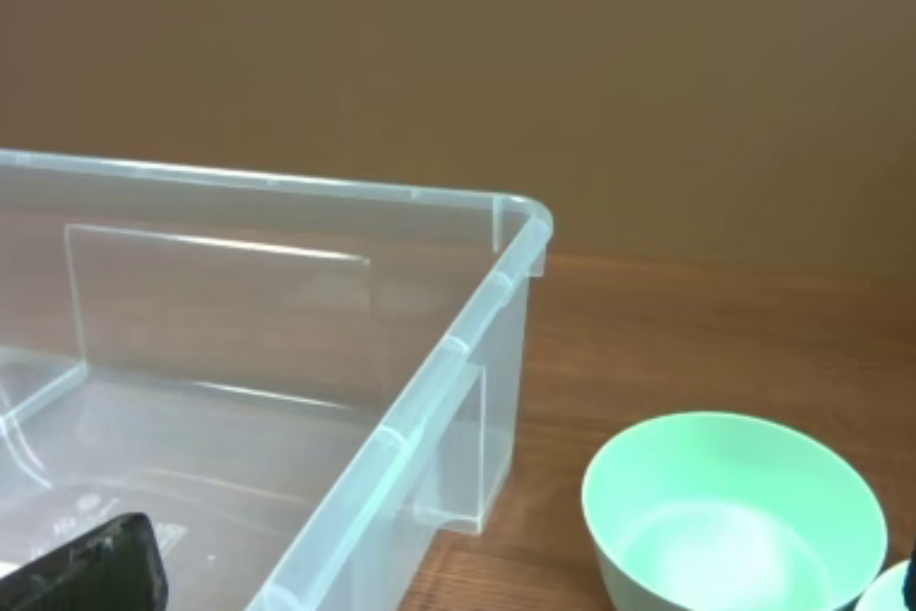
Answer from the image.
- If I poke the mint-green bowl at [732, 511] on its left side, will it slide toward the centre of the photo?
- No.
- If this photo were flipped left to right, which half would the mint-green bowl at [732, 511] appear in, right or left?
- Left.
